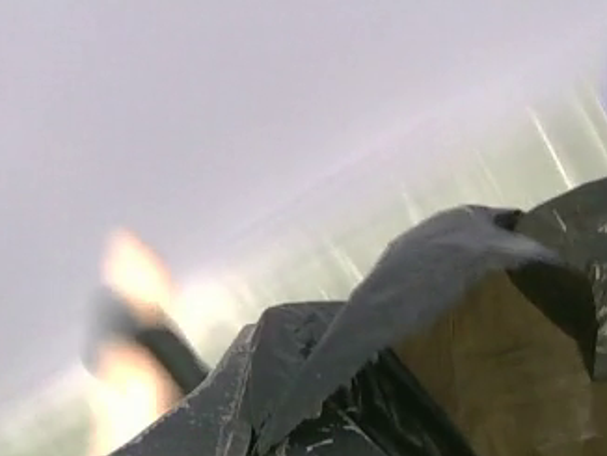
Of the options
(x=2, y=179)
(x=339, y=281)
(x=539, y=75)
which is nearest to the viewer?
(x=2, y=179)

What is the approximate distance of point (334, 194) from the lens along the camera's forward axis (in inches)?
29.72

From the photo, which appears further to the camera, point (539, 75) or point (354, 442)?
point (539, 75)

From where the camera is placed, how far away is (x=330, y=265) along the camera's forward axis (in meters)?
0.713

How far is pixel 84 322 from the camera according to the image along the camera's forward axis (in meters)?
0.718

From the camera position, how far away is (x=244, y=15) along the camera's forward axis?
55.5 centimetres

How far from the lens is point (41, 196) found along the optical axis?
0.586 metres

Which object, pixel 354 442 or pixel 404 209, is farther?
pixel 404 209

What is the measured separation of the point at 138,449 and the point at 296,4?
52.3cm

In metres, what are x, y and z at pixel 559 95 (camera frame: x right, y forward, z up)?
(0.264, 0.755, 0.136)

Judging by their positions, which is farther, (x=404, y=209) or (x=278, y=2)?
(x=404, y=209)

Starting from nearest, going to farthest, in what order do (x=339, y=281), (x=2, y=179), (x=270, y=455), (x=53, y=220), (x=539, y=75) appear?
(x=270, y=455)
(x=2, y=179)
(x=53, y=220)
(x=339, y=281)
(x=539, y=75)

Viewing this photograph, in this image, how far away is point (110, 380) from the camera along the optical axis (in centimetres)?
40.0

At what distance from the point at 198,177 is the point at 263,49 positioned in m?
0.133

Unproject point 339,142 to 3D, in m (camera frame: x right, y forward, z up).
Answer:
(0.035, 0.702, 0.081)

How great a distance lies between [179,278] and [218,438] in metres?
0.661

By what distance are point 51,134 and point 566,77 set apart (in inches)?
20.48

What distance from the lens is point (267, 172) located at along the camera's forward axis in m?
0.687

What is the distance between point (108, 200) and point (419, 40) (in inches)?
11.99

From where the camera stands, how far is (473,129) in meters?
0.760

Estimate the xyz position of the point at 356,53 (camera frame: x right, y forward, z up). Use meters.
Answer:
(0.045, 0.628, 0.149)

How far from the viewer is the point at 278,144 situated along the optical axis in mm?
667

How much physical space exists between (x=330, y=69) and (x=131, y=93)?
173mm
